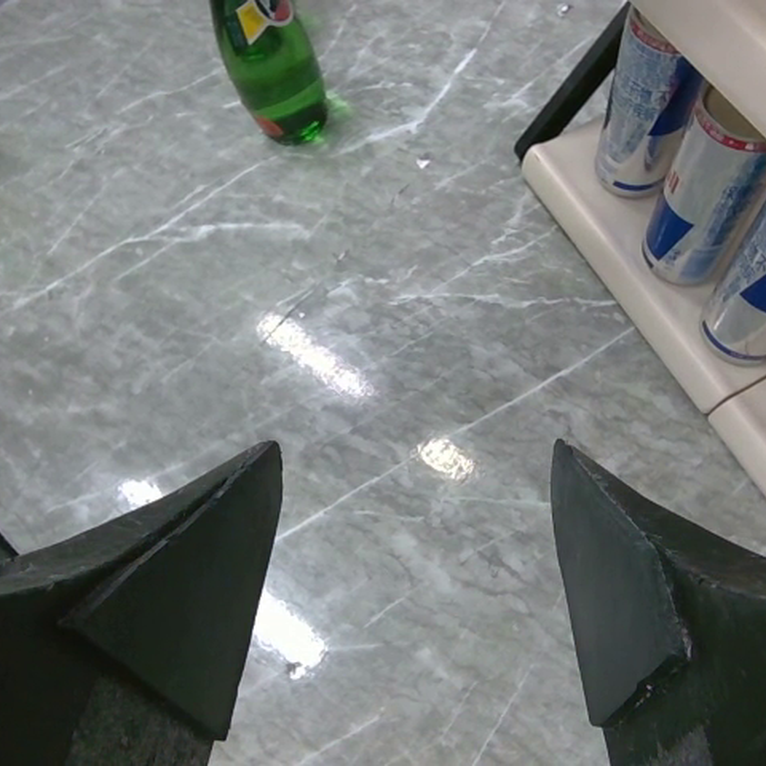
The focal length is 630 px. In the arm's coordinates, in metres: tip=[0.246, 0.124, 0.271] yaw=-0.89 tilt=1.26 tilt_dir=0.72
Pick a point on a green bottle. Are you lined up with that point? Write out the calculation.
Green bottle: at (265, 43)
Where the gripper would land, going straight down: (483, 565)
Error right in the image ≈ -0.139 m
Error up in the image ≈ 0.346 m
Image right, in the arm's axes = (cos(yaw), sin(yaw)) = (cos(-0.89), sin(-0.89)) = (0.629, -0.777)
Image up, in the arm's axes = (-sin(yaw), cos(yaw)) = (0.777, 0.629)
Move = error right × image right + error up × image up = -0.139 × (0.629, -0.777) + 0.346 × (0.777, 0.629) = (0.181, 0.326) m
New position = tip + move = (0.246, 0.124) + (0.181, 0.326) = (0.427, 0.450) m
Length of the move = √(0.181² + 0.326²) = 0.373 m
Lined up (within 0.02 m)? 0.373 ≥ 0.02, so no
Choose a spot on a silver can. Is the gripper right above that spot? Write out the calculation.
Silver can: at (655, 86)
Where the gripper would land, going straight down: (483, 565)
Error right in the image ≈ 0.112 m
Error up in the image ≈ 0.249 m
Image right, in the arm's axes = (cos(yaw), sin(yaw)) = (cos(-0.89), sin(-0.89)) = (0.629, -0.777)
Image up, in the arm's axes = (-sin(yaw), cos(yaw)) = (0.777, 0.629)
Move = error right × image right + error up × image up = 0.112 × (0.629, -0.777) + 0.249 × (0.777, 0.629) = (0.264, 0.070) m
New position = tip + move = (0.246, 0.124) + (0.264, 0.070) = (0.510, 0.194) m
Length of the move = √(0.264² + 0.070²) = 0.273 m
Lined up (within 0.02 m)? 0.273 ≥ 0.02, so no
